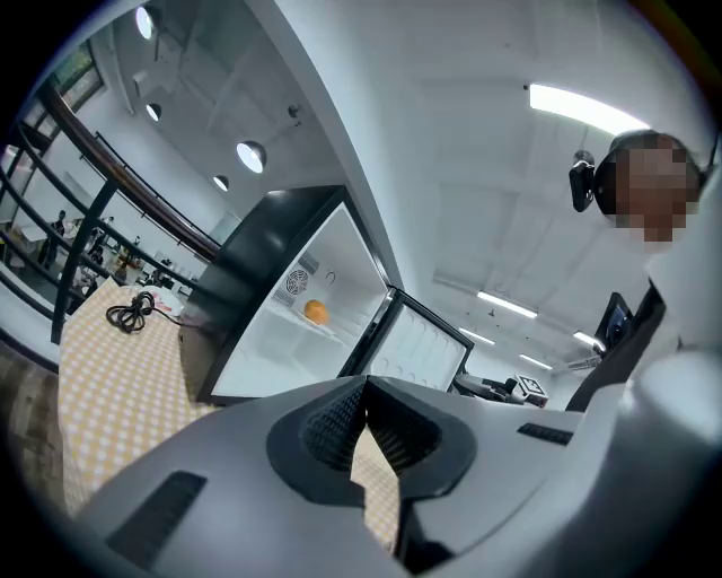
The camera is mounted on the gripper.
> depth from camera for the surface at (x=320, y=364)
Answer in feet.
1.9
> Is the distance from the camera to the surface at (x=300, y=300) greater than the distance to the surface at (x=442, y=200)? (yes/no)
no
> What's the range from the camera to the surface at (x=480, y=291) (feet)?
9.7
> Taking depth into account, what's the distance between the surface at (x=442, y=200) and the surface at (x=300, y=300) (feet)?
10.2
> depth from camera for the surface at (x=379, y=245)
Answer in feet.
7.2
> Compute the depth of the surface at (x=220, y=211) in camera coordinates. Answer in feet.
12.6
> The surface at (x=393, y=268) to the surface at (x=220, y=211), how far (feet)?
17.1
